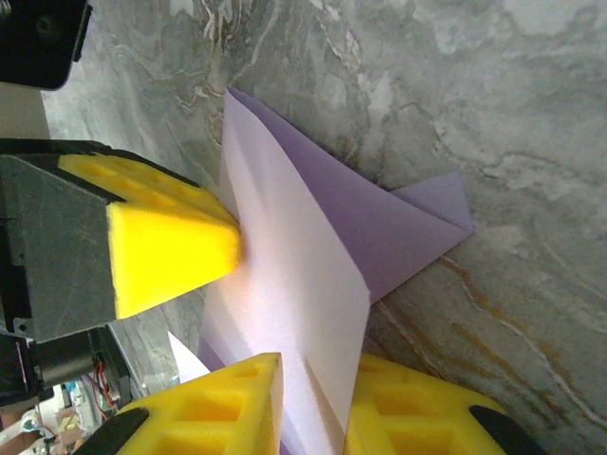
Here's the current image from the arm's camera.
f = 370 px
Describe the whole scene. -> A folded piece of pale purple paper is on a grey marbled surface with white and brown veins. Yellow gripper fingers are positioned around it, with one coming in from the left and two at the bottom. Some cluttered equipment and wires are visible in the lower left corner.
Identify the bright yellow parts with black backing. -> They are the fingers of robot grippers.
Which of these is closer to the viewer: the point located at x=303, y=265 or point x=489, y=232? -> point x=489, y=232
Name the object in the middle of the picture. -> Folded lavender paper
